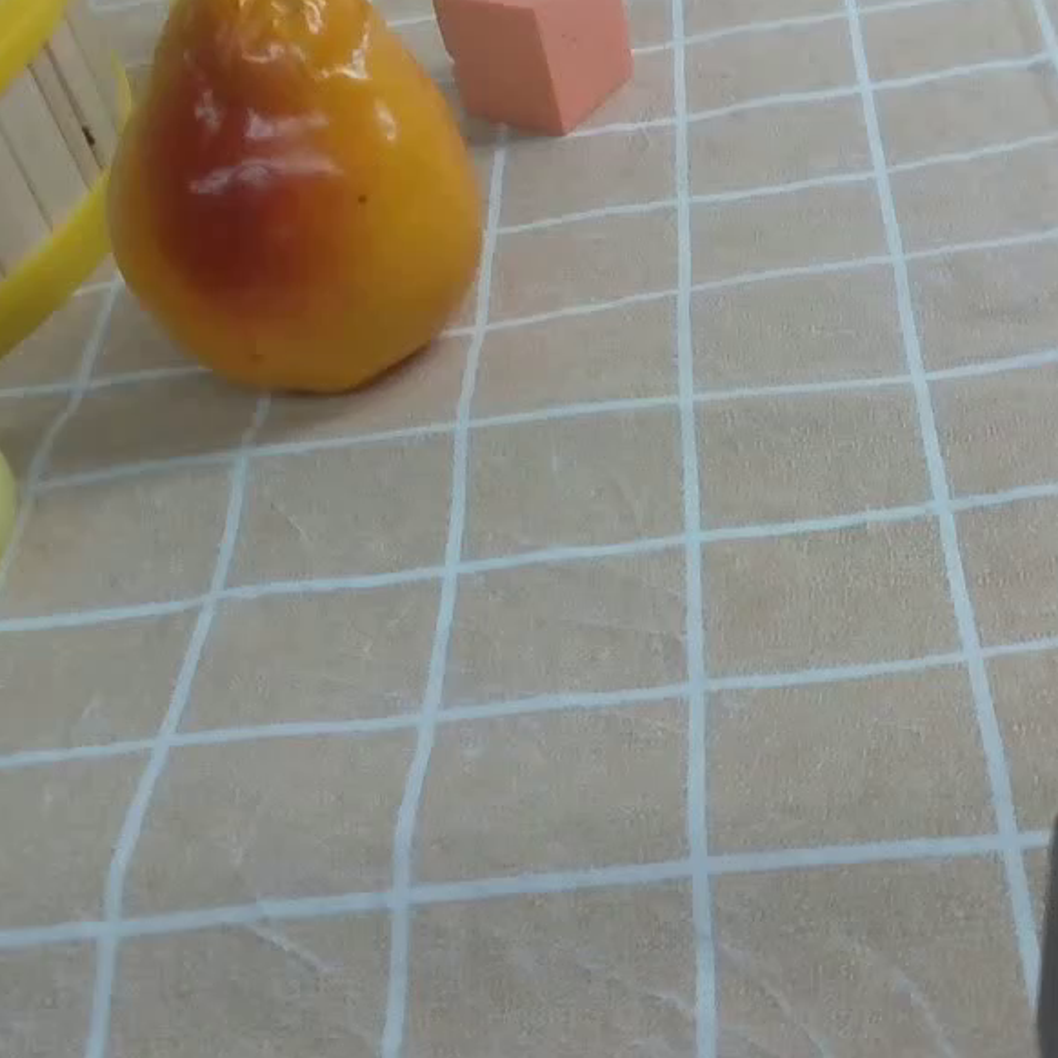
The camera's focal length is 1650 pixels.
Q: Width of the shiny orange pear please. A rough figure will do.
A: around 7 centimetres
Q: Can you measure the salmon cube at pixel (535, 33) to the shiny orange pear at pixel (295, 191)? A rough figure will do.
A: around 11 centimetres
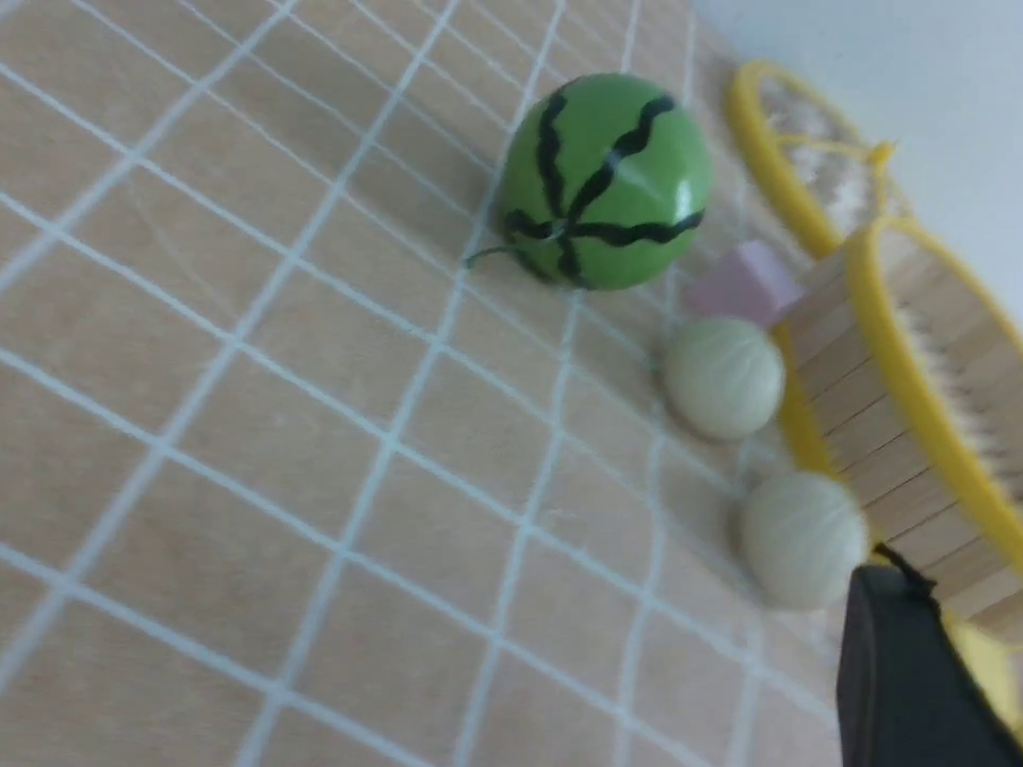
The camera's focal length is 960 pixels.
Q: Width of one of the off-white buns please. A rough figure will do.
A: around 5 centimetres
